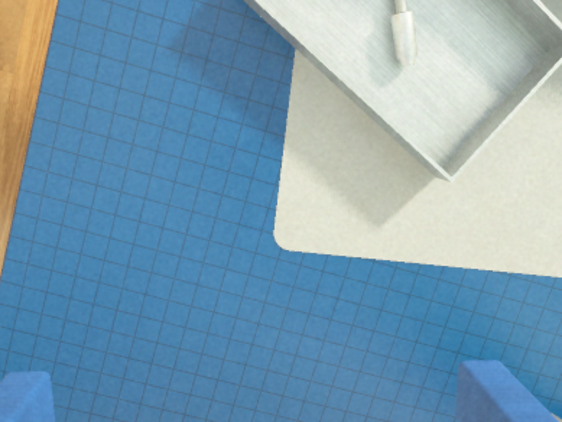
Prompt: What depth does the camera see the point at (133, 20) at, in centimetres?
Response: 31.6cm

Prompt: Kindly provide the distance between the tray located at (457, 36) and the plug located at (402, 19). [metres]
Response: 0.040m

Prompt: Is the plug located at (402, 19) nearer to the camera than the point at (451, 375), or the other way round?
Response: the plug located at (402, 19)

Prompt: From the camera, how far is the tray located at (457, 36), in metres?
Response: 0.328m

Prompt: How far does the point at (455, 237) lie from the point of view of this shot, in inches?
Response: 13.9in

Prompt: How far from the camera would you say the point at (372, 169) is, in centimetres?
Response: 34.2cm

